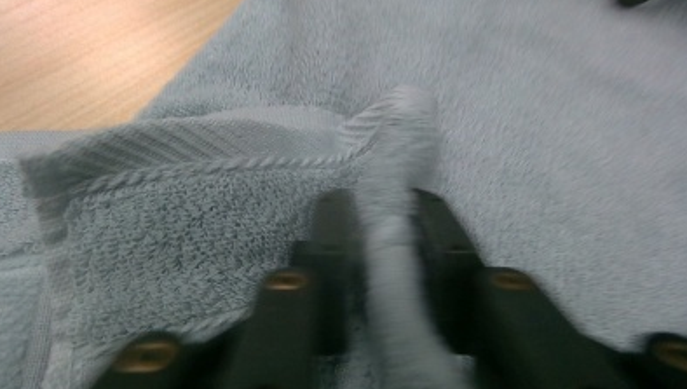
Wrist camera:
Query: Is point (534, 89) nearer the camera than point (360, 135), or is it the reverse? Answer in a sentence.
Result: In this photo, of point (534, 89) and point (360, 135), the one closer to the camera is point (360, 135).
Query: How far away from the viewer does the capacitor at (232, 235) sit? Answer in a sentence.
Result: I can't spot any capacitor.
Query: Estimate the camera's range to point (419, 143). Answer in a sentence.
Result: The distance between the camera and point (419, 143) comes out to 5.6in.
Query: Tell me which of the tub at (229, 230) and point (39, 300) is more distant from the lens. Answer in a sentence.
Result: No tub in view, so I can't say.
